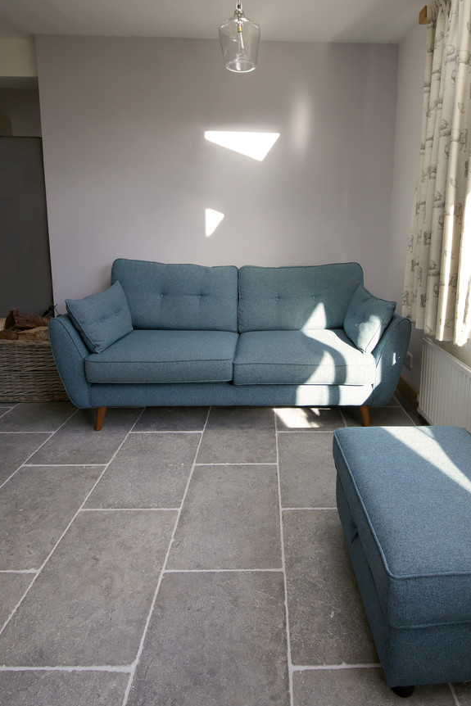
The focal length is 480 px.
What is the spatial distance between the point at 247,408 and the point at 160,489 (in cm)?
101

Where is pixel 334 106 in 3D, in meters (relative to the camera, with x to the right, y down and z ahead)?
(0.69, -1.71, 3.29)

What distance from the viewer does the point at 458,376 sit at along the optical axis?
216 cm

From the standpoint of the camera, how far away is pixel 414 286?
2.53 meters

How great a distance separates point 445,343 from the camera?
8.11ft

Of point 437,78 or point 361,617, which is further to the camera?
point 437,78

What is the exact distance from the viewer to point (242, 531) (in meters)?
1.78

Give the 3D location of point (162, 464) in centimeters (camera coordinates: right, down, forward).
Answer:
(-35, 53, 230)

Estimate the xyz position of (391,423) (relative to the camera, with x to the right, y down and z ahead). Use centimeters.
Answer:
(87, 40, 269)

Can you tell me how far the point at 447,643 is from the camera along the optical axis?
108 cm

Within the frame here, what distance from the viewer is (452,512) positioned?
1.22m

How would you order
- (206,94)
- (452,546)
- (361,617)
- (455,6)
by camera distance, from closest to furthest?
(452,546) < (361,617) < (455,6) < (206,94)

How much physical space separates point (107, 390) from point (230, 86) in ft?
7.29

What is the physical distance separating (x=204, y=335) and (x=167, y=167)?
1.28 meters

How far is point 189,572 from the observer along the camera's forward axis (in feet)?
5.21

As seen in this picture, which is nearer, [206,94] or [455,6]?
[455,6]

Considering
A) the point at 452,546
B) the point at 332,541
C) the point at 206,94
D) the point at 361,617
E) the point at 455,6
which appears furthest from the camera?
the point at 206,94

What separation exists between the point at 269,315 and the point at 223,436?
981mm

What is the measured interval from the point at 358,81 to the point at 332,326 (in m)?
1.70

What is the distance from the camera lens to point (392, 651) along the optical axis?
1.09 m

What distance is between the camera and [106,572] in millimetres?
1593

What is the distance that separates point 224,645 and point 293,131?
3.11 metres

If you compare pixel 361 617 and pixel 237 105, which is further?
pixel 237 105
